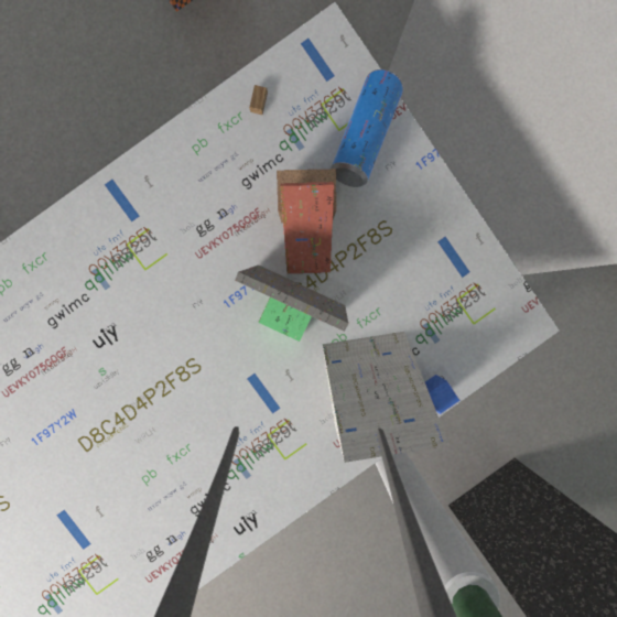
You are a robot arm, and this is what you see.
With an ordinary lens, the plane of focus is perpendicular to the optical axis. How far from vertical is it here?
Approx. 88°.

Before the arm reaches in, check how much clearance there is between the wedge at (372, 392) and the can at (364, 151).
Approx. 213 millimetres.

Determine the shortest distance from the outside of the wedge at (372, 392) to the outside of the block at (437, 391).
Approx. 6 millimetres.

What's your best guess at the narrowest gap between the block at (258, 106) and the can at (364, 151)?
Approx. 121 millimetres.

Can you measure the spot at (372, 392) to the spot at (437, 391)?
Approx. 95 millimetres.

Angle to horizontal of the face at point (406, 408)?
Approx. 38°.

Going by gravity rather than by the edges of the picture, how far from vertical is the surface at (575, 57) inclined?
Approx. 0°.

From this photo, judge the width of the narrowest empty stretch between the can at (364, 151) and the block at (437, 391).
Approx. 291 millimetres.

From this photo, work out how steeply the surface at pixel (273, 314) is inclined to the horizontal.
Approx. 0°.

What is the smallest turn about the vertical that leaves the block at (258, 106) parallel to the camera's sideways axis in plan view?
Approx. 77°.

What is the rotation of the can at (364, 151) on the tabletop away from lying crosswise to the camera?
Approx. 69°.

